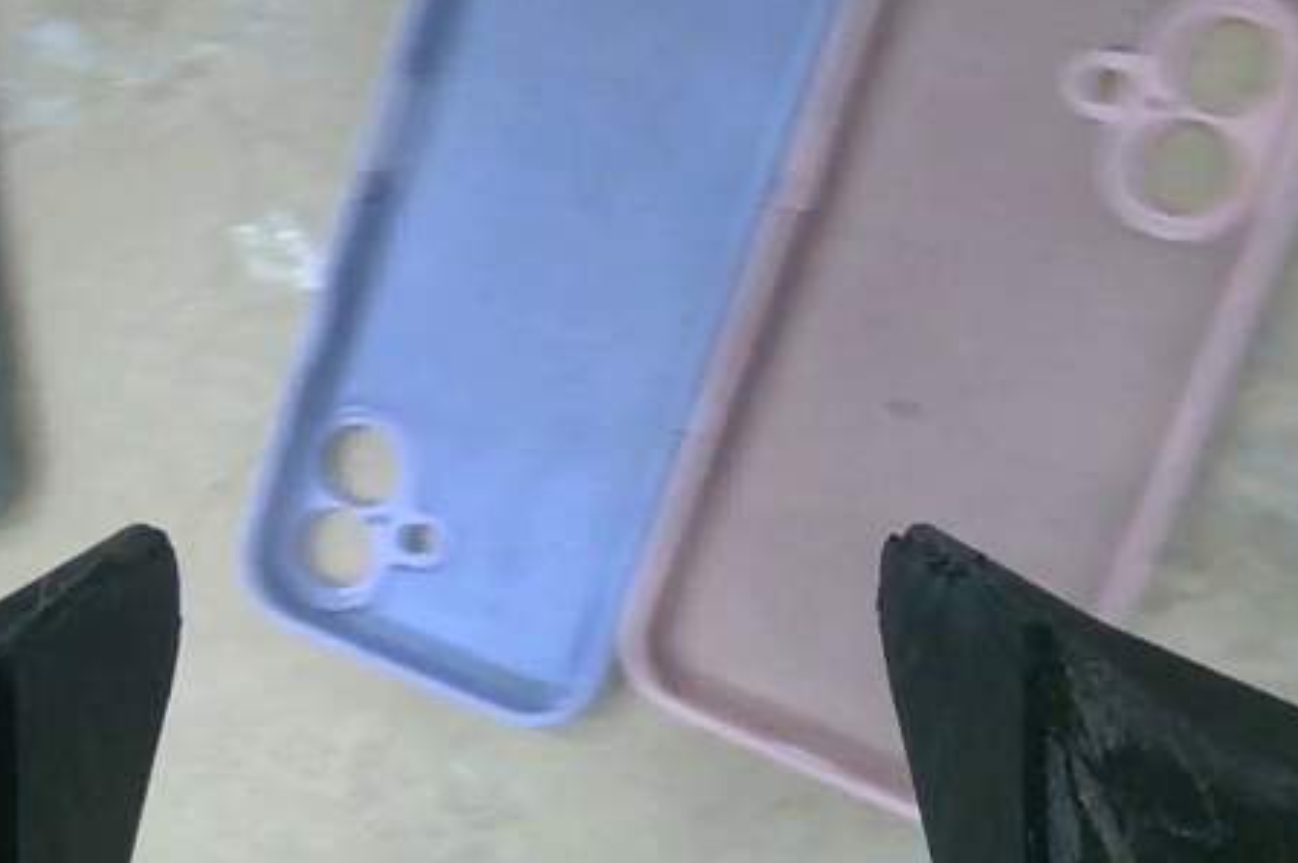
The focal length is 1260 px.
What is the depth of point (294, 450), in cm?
25.3
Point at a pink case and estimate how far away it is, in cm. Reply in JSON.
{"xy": [983, 351], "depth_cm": 21.9}
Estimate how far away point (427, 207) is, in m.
0.241
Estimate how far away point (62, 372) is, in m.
0.269
